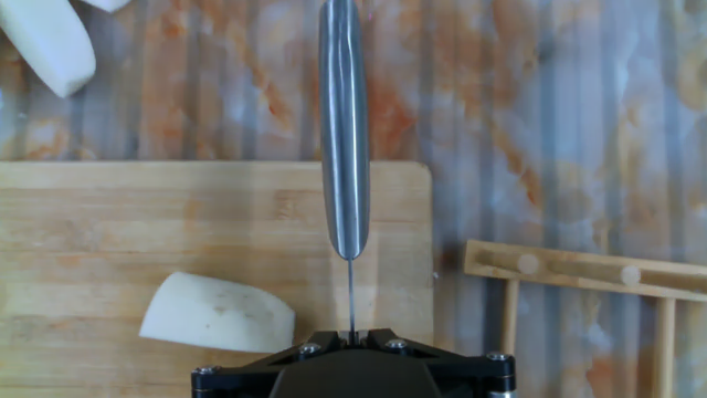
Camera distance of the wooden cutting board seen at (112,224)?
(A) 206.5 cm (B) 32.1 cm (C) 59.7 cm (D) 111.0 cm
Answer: (B) 32.1 cm
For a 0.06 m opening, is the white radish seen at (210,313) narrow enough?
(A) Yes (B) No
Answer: (A) Yes
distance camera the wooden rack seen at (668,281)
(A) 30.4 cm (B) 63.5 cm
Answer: (A) 30.4 cm
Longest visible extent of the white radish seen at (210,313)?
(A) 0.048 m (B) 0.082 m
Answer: (B) 0.082 m
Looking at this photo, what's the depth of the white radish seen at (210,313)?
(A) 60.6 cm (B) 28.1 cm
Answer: (B) 28.1 cm
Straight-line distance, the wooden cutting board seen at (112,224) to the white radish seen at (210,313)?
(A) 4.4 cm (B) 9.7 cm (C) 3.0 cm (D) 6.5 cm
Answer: (B) 9.7 cm
